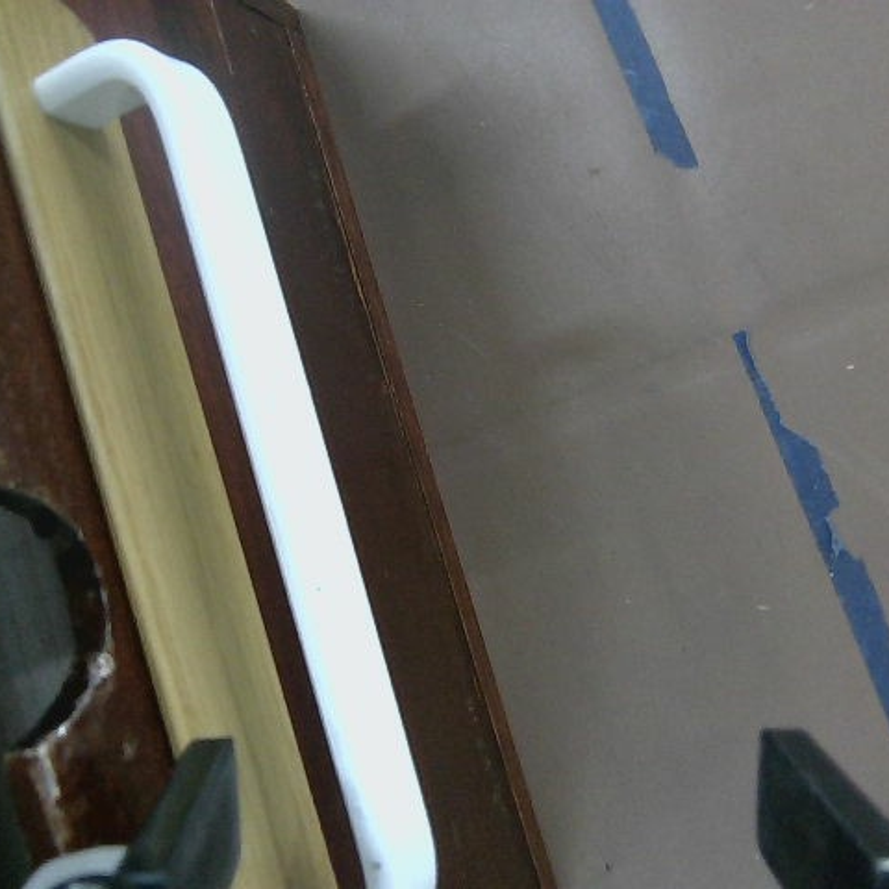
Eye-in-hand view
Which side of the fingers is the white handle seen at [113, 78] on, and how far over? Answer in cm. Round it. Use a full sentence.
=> I need to move sideways to line up with the white handle seen at [113, 78], and the move is 7 cm to the left.
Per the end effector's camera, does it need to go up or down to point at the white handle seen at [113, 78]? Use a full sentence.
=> From the wrist cam's viewpoint, getting the tool on the white handle seen at [113, 78] means going up.
